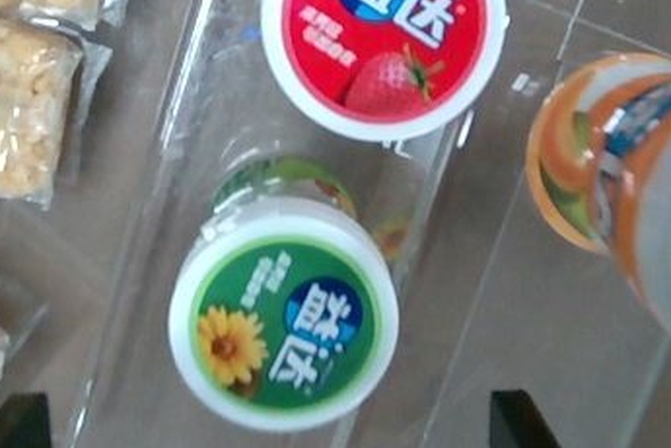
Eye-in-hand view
Straight-line range from the fingertips to the green gum at pixel x=282, y=316: 25 millimeters.
